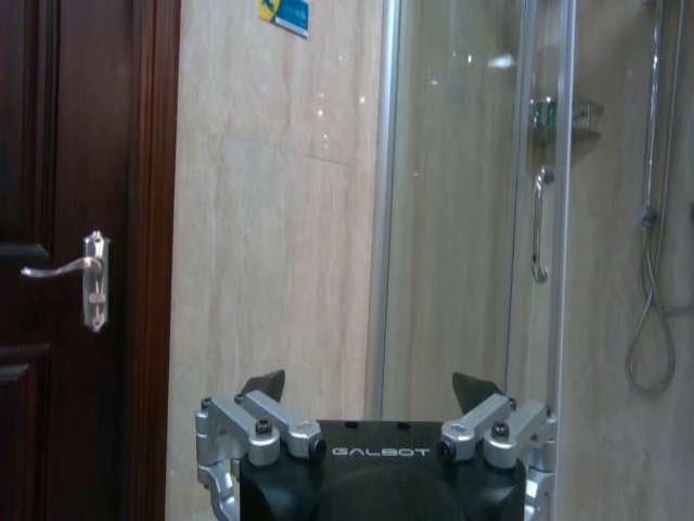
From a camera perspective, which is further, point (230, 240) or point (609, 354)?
point (609, 354)

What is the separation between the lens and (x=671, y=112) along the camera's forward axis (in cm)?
110.7

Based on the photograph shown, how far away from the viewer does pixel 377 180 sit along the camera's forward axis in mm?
955

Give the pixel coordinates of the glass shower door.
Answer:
(455,217)

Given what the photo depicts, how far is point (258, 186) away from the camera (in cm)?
77.8

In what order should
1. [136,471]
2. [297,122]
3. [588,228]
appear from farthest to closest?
[588,228], [297,122], [136,471]

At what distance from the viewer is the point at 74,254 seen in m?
0.679

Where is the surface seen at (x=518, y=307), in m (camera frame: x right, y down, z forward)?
(0.315, 0.063, 0.655)

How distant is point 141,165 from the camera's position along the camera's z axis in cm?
64.3

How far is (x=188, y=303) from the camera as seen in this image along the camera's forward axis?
27.81 inches

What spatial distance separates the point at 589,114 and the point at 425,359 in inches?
40.55

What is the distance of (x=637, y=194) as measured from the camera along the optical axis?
1.171 meters

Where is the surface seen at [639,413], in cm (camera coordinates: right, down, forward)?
(94.1, 36.8, 113.4)

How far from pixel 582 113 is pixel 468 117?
77.2 cm

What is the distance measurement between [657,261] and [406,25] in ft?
3.208

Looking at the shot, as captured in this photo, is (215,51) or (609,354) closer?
(215,51)

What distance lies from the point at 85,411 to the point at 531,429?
32.99 inches

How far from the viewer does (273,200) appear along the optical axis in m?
0.798
